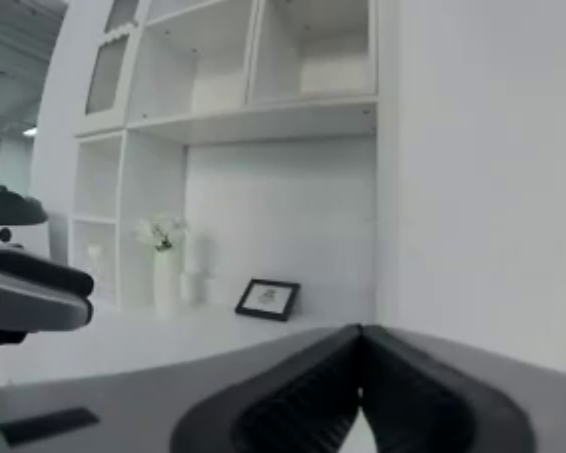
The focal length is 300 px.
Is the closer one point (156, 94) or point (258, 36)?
point (258, 36)

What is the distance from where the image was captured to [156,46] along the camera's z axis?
0.833 metres

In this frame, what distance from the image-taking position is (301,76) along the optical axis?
0.811 m

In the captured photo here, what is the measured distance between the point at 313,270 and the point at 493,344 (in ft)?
1.669

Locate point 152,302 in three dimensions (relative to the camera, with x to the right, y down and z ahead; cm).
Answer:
(-40.2, 23.4, 93.3)

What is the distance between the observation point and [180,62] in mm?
931

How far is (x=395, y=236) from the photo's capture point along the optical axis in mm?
708

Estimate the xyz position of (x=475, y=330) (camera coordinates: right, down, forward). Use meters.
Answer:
(0.461, 0.279, 0.639)

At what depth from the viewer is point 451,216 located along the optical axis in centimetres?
65.2

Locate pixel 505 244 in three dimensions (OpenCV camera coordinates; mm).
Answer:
(526, 61, 596)

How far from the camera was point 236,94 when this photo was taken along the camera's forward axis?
0.918m

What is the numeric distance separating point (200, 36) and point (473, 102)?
0.834 meters

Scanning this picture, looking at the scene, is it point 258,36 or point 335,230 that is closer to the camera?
point 258,36

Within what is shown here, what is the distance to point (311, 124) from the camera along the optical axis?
2.252 feet

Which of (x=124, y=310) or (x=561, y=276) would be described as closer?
(x=561, y=276)

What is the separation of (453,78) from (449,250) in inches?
17.77

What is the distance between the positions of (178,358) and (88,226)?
61.9 centimetres

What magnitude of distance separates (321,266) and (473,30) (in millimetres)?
778

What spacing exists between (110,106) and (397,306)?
990mm

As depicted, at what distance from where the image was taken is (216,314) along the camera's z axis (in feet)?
2.818

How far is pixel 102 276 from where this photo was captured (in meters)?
0.946
